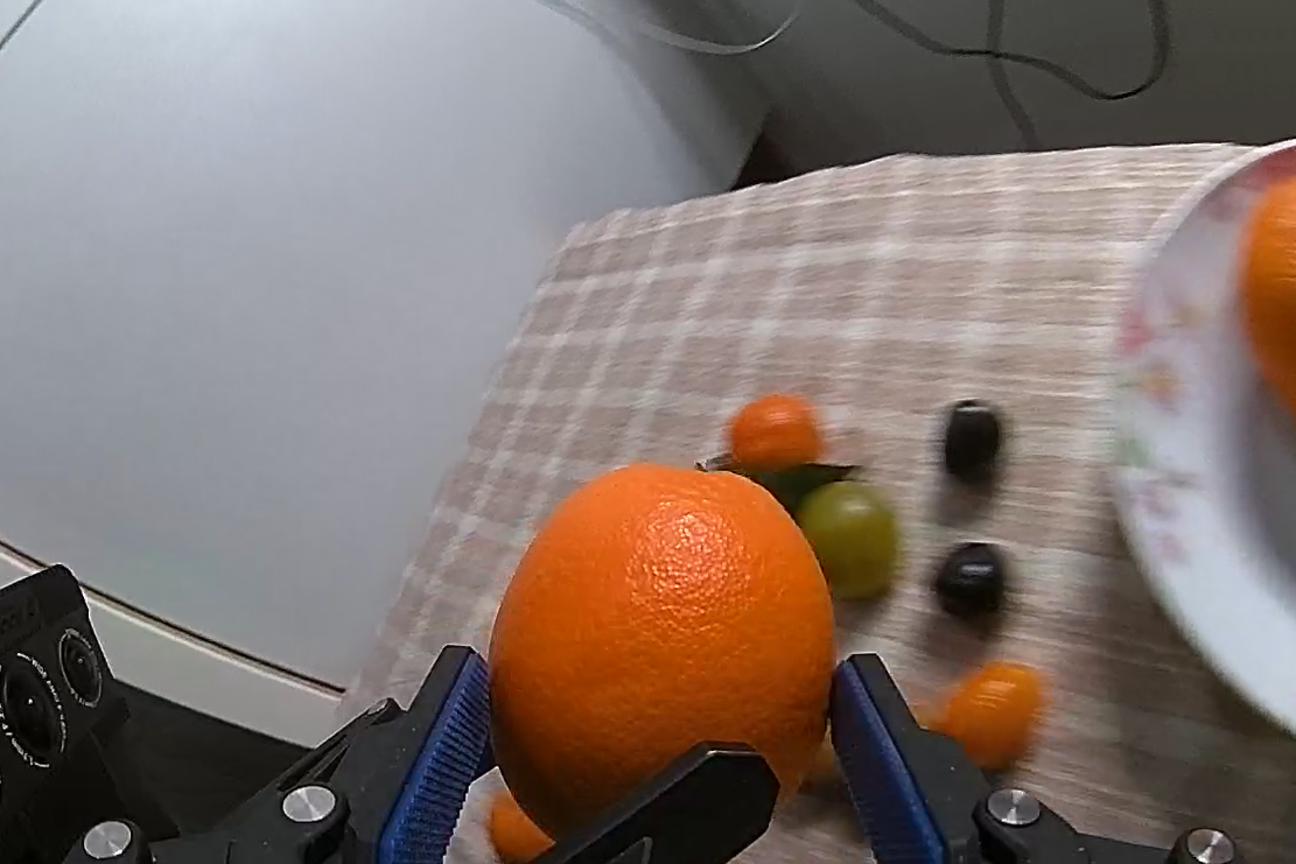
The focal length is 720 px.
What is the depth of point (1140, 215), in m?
0.20
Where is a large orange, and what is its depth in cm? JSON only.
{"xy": [659, 631], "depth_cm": 10.5}
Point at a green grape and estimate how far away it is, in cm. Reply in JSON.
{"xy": [848, 529], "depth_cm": 20.5}
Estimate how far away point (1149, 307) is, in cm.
16.1
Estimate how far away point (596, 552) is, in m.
0.12
